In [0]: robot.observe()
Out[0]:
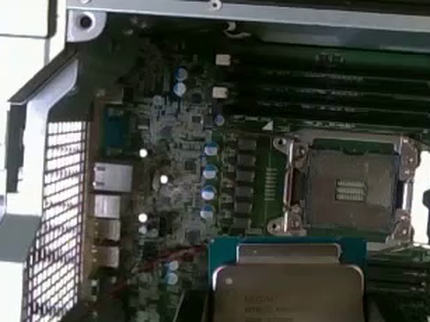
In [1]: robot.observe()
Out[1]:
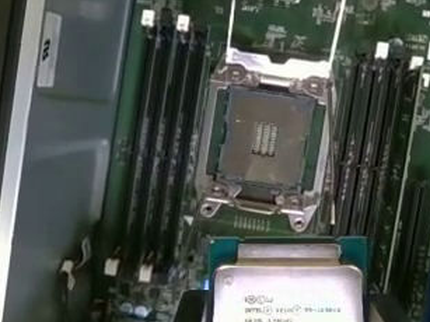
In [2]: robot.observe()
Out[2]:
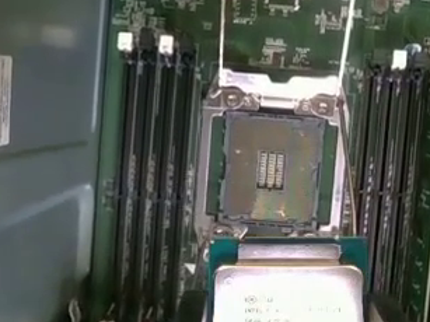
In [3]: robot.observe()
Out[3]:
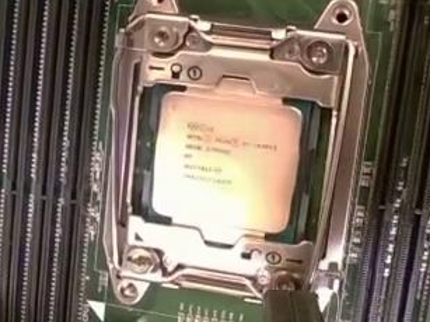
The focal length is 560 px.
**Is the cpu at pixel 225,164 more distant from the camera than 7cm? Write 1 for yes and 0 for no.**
1

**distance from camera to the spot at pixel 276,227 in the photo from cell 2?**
29.0cm.

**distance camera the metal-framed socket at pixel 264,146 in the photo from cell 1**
33.1cm.

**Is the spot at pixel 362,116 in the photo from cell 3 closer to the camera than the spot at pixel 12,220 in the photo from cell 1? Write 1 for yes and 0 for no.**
1

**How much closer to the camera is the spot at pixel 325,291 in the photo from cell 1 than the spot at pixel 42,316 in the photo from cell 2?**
9.8cm.

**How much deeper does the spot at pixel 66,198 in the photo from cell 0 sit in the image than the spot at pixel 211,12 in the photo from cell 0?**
9.9cm.

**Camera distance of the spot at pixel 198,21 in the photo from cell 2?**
28.6cm.

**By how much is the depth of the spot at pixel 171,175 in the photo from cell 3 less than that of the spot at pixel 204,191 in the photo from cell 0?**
19.1cm.

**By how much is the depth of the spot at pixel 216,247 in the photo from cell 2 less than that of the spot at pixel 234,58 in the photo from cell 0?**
19.1cm.

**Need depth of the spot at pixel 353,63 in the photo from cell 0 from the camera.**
34.9cm.

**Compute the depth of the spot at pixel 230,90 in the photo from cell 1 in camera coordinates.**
32.9cm.

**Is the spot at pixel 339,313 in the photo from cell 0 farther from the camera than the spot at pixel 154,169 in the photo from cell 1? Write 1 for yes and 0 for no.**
0

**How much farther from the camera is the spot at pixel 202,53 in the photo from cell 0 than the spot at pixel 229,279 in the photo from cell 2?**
20.5cm.

